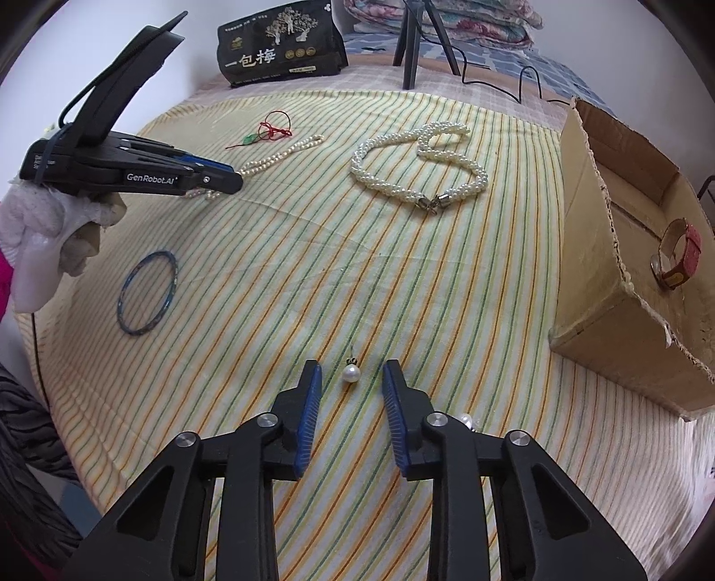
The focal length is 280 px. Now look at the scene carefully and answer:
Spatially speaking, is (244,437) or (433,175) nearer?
(244,437)

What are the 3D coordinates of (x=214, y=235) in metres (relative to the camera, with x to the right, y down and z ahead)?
(-0.098, -0.044, 0.176)

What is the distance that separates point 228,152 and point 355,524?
0.313 m

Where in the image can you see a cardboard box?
(595,268)

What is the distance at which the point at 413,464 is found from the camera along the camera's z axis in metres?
0.065

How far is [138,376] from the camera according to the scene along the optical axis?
0.431ft

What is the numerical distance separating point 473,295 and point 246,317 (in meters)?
0.121

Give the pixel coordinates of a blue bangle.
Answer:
(148, 293)

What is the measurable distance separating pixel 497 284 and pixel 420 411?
88 millimetres

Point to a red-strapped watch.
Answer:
(677, 259)

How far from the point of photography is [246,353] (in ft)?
0.434

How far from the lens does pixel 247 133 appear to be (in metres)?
0.249

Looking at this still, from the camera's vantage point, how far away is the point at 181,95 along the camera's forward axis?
398 millimetres

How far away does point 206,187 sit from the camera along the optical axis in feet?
0.587

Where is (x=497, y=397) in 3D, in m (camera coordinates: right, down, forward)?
(0.067, 0.046, 0.108)

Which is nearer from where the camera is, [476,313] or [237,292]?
[476,313]

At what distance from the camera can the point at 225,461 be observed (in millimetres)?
62

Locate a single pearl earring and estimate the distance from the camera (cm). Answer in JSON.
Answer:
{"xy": [351, 374], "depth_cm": 12.0}

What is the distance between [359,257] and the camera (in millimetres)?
151

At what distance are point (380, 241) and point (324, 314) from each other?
2.11 inches

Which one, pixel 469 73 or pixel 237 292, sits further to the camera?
pixel 469 73
